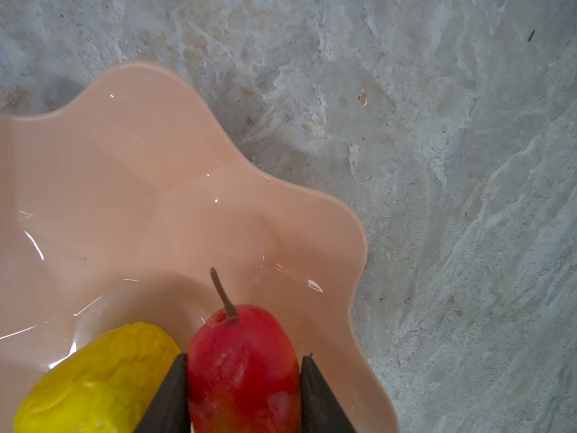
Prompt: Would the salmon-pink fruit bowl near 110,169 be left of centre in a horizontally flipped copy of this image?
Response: no

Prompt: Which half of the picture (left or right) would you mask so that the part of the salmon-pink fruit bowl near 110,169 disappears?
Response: left

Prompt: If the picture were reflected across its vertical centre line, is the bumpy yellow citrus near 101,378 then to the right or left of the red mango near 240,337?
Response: right

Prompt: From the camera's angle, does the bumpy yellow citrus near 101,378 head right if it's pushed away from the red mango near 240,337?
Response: no

